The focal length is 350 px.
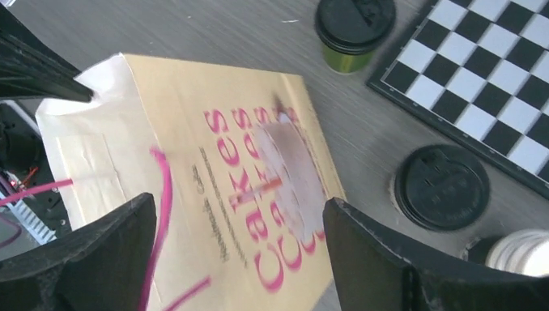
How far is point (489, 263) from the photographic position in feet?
1.18

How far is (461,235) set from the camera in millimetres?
463

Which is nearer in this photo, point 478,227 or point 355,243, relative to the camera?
point 355,243

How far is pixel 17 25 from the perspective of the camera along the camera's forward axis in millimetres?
201

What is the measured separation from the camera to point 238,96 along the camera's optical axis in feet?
0.94

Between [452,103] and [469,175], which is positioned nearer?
[469,175]

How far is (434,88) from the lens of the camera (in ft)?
1.55

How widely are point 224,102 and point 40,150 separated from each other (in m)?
0.43

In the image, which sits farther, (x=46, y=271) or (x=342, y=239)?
(x=342, y=239)

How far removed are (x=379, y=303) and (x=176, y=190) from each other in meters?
0.13

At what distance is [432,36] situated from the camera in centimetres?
48.5

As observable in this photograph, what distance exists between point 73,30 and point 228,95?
1.488 ft

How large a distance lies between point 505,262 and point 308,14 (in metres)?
0.40

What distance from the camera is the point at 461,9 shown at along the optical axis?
48.7cm

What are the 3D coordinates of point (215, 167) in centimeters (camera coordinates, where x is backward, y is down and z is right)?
(-22.3, 0.8, -3.8)

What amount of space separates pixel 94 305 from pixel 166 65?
175 mm

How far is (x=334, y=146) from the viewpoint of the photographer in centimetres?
49.5

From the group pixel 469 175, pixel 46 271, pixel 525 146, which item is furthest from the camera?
pixel 525 146

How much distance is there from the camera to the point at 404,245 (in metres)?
0.09

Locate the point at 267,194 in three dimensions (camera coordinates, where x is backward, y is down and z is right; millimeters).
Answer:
(-259, 29, -6)

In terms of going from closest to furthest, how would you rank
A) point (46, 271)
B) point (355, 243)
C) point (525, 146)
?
point (46, 271) < point (355, 243) < point (525, 146)

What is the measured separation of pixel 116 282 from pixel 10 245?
570 mm

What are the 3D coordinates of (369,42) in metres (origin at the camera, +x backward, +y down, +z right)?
(-0.395, -0.124, 0.104)
